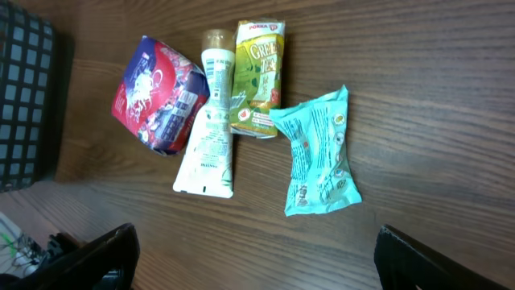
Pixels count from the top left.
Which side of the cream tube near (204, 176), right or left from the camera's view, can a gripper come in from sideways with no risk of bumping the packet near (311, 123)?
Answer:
Left.
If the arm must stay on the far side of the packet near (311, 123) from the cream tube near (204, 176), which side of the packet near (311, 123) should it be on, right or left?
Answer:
Right.
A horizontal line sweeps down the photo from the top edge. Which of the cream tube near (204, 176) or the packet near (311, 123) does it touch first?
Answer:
The packet.
